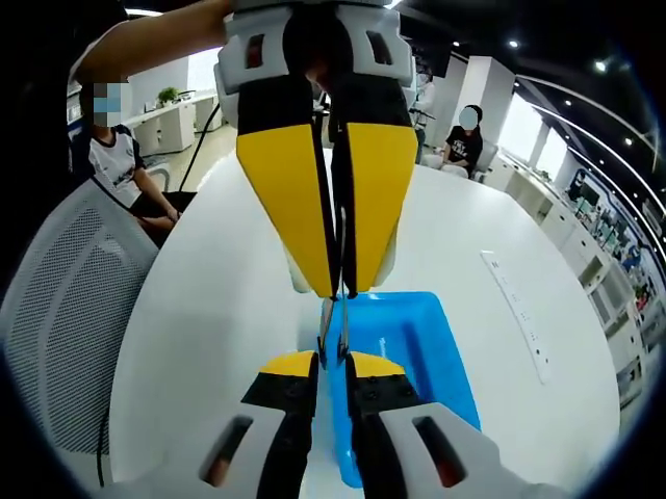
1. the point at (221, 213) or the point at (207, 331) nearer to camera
The point at (207, 331)
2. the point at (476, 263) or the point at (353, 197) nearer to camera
The point at (353, 197)
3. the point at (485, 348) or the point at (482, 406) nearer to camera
The point at (482, 406)
